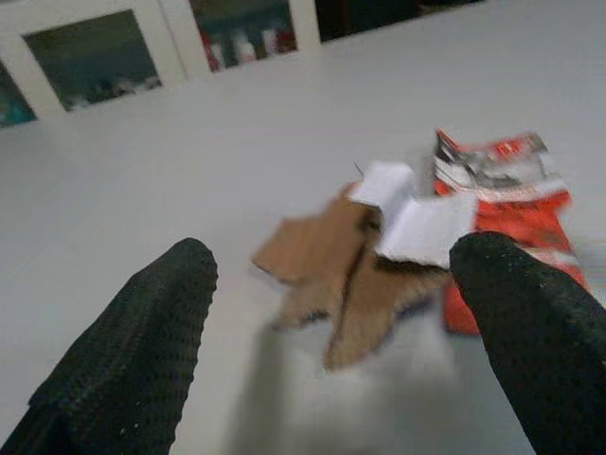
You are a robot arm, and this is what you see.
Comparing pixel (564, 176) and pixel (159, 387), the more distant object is pixel (564, 176).
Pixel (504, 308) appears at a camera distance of 8 centimeters.
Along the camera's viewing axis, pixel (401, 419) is 13 centimeters out.
